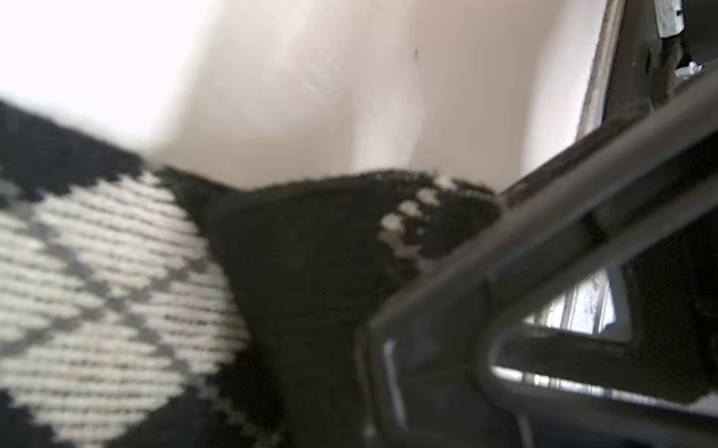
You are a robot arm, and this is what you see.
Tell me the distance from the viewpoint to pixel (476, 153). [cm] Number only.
14.4
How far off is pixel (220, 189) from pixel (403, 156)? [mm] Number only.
51
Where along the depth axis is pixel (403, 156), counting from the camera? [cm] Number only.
12.1
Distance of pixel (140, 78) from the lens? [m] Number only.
0.078
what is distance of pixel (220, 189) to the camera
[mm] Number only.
87
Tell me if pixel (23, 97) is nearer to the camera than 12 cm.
Yes
